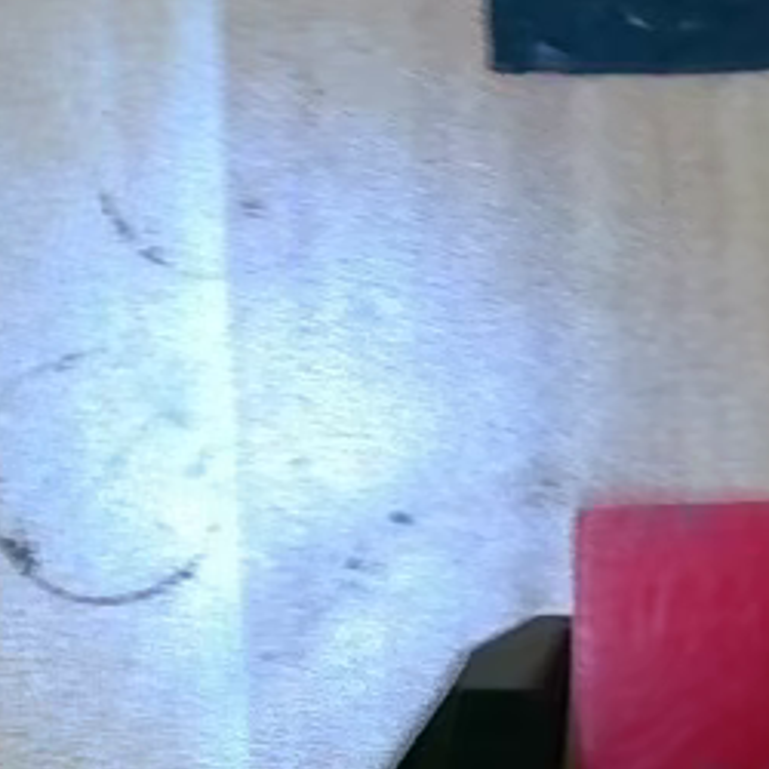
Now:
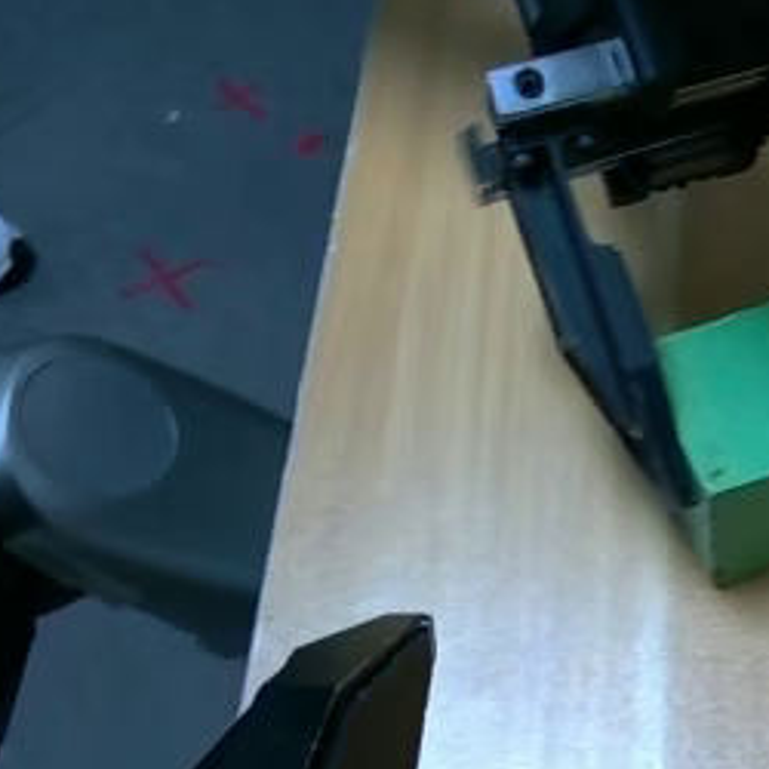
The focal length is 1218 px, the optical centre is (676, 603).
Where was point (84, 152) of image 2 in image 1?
out of view
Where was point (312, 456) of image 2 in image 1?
out of view
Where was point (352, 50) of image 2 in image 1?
out of view
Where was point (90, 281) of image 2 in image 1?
out of view
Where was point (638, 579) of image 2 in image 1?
out of view
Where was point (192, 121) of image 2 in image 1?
out of view
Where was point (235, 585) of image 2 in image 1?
out of view
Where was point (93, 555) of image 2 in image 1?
out of view
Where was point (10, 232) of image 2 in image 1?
out of view
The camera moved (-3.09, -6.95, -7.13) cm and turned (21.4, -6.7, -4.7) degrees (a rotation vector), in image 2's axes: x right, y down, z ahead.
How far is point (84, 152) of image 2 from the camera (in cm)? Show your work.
Same point in image 1: out of view, so can't triangulate
Depth by eye ≈ 128.6 cm
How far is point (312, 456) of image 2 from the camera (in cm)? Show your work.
Same point in image 1: out of view, so can't triangulate
Depth by eye ≈ 29.0 cm
